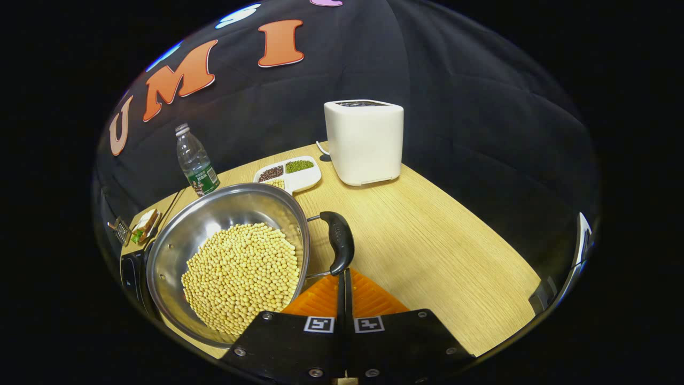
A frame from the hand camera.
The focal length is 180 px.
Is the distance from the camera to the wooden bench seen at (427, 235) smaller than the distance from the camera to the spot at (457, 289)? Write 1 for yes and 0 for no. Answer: 0
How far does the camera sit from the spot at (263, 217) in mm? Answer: 227
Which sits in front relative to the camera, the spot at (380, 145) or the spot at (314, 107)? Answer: spot at (380, 145)
